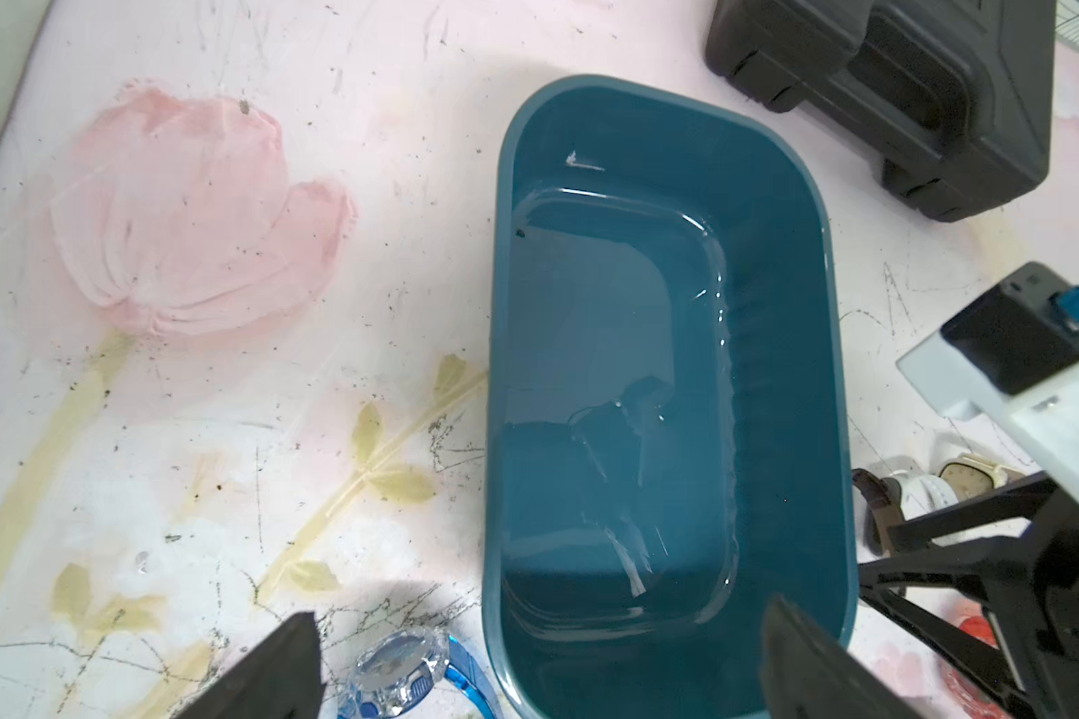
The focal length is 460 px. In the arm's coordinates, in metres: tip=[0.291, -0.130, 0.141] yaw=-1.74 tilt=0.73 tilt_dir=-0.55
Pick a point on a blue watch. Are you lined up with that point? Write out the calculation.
Blue watch: pixel (419, 657)
Spot straight below the gripper: (485, 575)
Offset right in the picture ≈ -0.018 m
Offset up in the picture ≈ -0.033 m
Picture right, in the arm's axes = (cos(yaw), sin(yaw)) = (cos(-1.74), sin(-1.74)) = (-0.168, -0.986)
Picture up, in the arm's axes = (-sin(yaw), cos(yaw)) = (0.986, -0.168)
Move = offset right · picture right + offset up · picture up = -0.018 · (-0.168, -0.986) + (-0.033) · (0.986, -0.168) = (-0.030, 0.023) m
New position = tip + move = (0.291, -0.130) + (-0.030, 0.023) = (0.261, -0.107) m
Distance to move = √((-0.030)² + 0.023²) = 0.038 m
Lined up (within 0.02 m)? 0.038 ≥ 0.02, so no
